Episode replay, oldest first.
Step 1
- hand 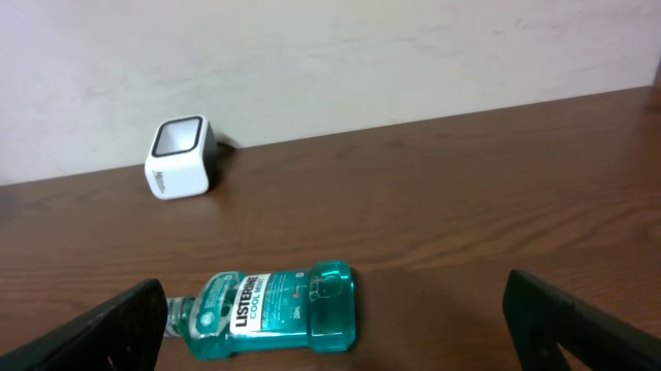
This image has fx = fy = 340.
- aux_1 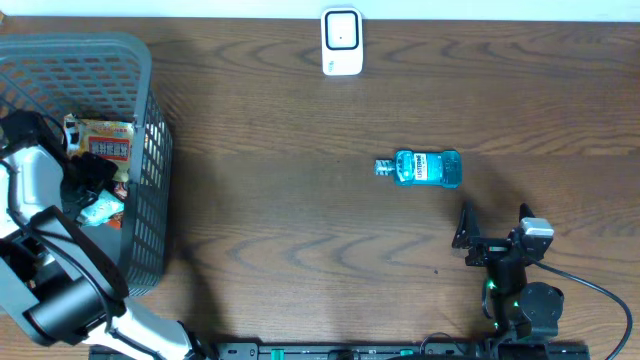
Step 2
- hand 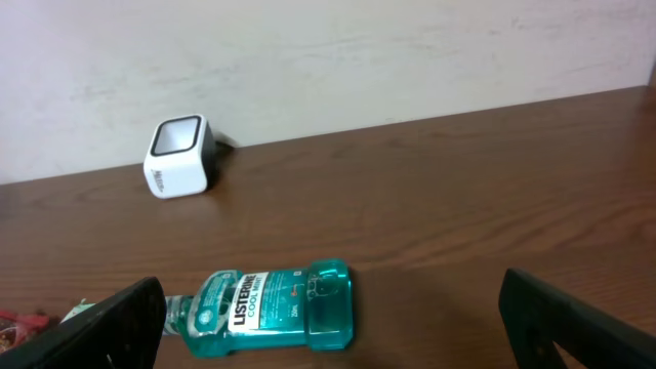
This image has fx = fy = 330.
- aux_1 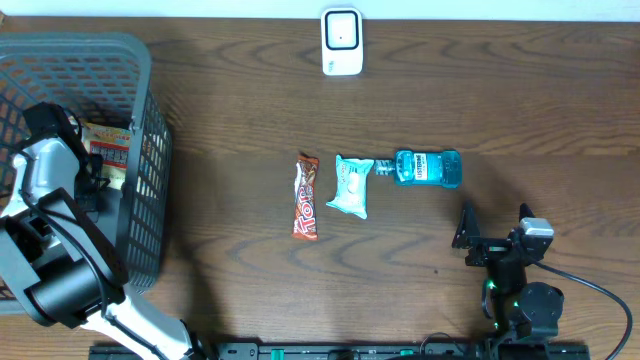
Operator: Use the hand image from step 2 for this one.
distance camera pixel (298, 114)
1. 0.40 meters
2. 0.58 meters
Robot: 2
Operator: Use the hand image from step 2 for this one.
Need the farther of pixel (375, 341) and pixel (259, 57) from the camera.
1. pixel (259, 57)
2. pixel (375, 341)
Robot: 1
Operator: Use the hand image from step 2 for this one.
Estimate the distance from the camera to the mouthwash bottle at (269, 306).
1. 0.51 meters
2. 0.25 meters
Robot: 2
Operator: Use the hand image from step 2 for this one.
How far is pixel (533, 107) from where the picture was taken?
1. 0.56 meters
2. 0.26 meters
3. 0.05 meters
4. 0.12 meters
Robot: 1
